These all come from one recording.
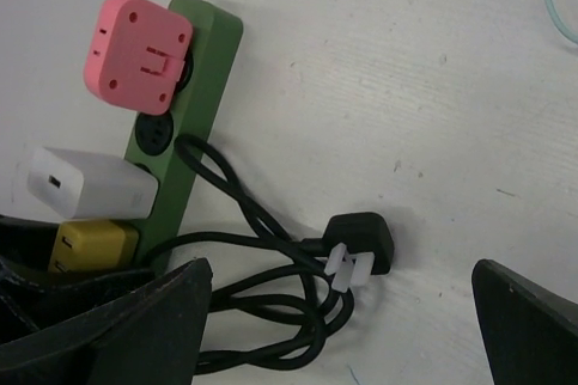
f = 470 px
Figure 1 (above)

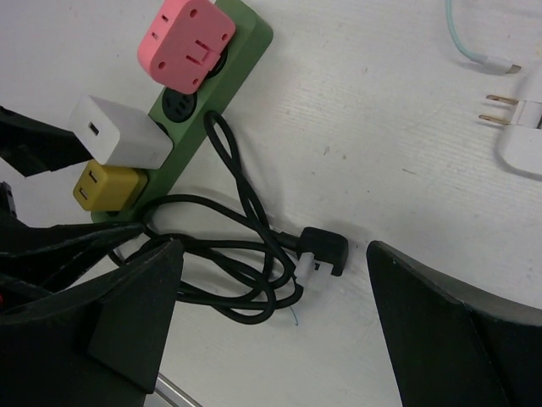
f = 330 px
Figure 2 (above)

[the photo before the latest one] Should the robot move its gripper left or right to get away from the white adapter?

right

